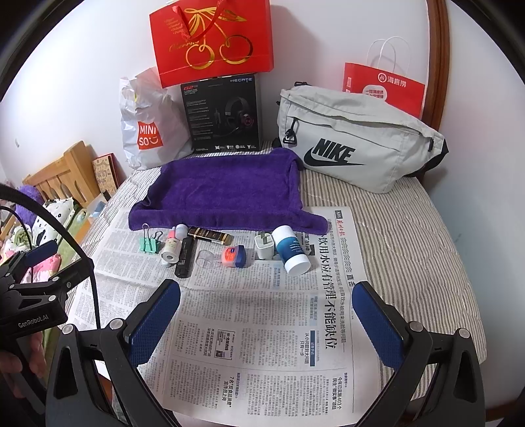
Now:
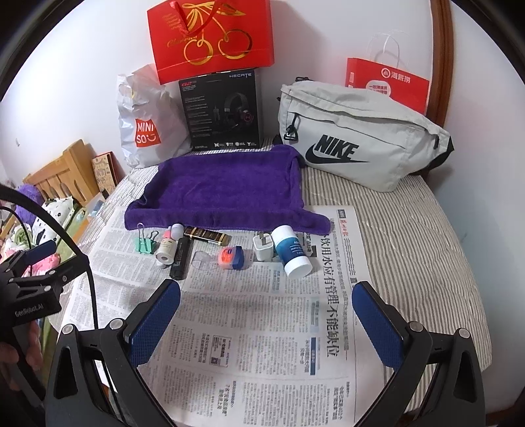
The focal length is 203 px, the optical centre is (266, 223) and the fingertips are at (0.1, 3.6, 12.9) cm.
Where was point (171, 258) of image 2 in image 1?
[176, 257]
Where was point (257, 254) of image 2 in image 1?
[259, 253]
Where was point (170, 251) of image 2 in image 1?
[175, 250]
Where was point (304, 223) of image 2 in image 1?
[302, 223]
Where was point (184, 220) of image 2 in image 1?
[187, 220]
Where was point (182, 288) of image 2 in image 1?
[187, 286]
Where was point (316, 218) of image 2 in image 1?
[314, 219]
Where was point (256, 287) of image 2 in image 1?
[257, 284]
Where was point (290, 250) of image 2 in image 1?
[290, 249]
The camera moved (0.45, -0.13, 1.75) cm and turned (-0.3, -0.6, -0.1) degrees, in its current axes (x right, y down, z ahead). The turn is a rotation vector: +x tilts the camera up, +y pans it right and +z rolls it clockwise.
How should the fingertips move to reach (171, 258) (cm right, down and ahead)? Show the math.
Same point in image 1: (176, 257)
Lens distortion: small
Corrected for the turn = (176, 257) rotated by (0.3, 0.6, 0.1) degrees = (179, 256)
Parallax in x = 179 - 171 = 8 px, too small to triangulate
Estimated depth: about 28.4 cm
Right of the camera: about -14.7 cm
Down from the camera: about 5.4 cm
From the fingertips = (right, down, depth) - fingertips = (-14.7, 5.4, 28.4) - (0.1, 3.6, 12.9) = (-14.8, 1.8, 15.5) cm
Between the fingers? no
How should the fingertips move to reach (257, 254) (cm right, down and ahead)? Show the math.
Same point in image 1: (259, 253)
Lens distortion: small
Corrected for the turn = (259, 253) rotated by (0.3, 0.6, 0.1) degrees = (261, 252)
Parallax in x = 261 - 257 = 4 px, too small to triangulate
Estimated depth: about 29.1 cm
Right of the camera = (x - centre x) * depth / focal length = (257 - 266) * 29.1 / 203 = -1.3 cm
Down from the camera = (y - centre y) * depth / focal length = (254 - 223) * 29.1 / 203 = 4.4 cm
From the fingertips = (right, down, depth) - fingertips = (-1.3, 4.4, 29.1) - (0.1, 3.6, 12.9) = (-1.4, 0.8, 16.2) cm
Between the fingers? no
